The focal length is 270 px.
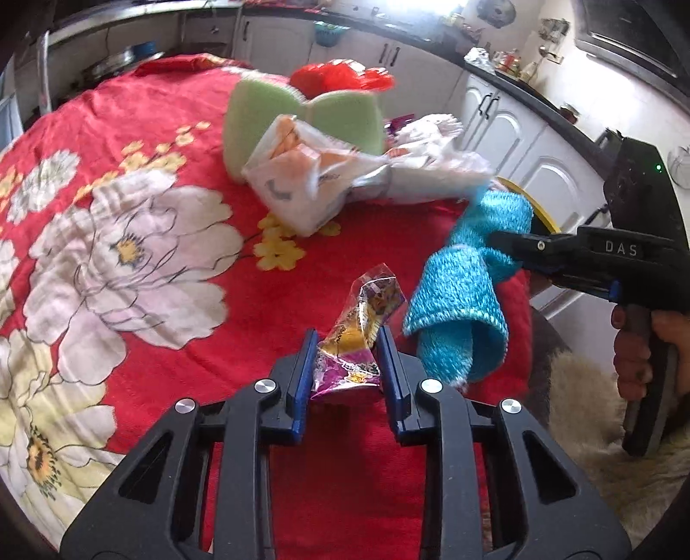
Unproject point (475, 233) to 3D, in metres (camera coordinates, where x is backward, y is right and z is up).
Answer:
(-0.152, 0.082, 0.026)

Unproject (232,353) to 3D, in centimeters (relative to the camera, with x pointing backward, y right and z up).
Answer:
(-10.9, -5.1, -3.6)

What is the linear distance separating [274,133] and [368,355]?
0.127 metres

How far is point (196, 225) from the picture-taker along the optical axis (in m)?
0.144

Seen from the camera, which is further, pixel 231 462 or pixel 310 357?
pixel 310 357

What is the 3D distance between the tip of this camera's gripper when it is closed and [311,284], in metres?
0.038

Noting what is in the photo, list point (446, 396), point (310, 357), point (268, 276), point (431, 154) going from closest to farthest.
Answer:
point (446, 396) < point (310, 357) < point (268, 276) < point (431, 154)

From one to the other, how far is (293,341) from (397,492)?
3.59 inches

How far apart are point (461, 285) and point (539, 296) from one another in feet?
1.964

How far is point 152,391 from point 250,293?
71mm

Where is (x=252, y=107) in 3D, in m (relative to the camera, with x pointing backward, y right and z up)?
(-0.150, -0.064, 0.115)

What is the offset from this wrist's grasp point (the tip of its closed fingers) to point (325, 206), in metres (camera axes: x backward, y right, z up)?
(-0.012, -0.010, 0.072)

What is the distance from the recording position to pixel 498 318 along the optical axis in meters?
0.102

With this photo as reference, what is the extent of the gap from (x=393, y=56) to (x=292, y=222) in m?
1.465

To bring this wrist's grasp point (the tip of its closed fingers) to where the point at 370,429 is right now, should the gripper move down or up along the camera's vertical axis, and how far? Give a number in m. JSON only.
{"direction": "down", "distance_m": 0.036}

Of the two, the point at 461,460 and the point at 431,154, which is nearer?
the point at 461,460

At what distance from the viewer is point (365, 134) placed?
18.0cm

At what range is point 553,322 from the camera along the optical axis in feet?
1.587

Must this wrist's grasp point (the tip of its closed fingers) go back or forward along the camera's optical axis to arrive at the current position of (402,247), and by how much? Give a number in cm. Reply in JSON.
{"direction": "forward", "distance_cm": 5.3}

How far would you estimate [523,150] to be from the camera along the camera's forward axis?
66.8cm

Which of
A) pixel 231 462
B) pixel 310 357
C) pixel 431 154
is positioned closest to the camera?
pixel 231 462

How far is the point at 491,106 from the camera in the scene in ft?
2.737

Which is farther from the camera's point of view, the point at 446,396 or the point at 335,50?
the point at 335,50

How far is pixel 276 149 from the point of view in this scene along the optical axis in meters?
0.133

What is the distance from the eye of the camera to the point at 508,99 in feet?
2.369

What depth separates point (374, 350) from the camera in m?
0.107

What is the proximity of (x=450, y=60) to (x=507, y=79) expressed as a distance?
405 millimetres
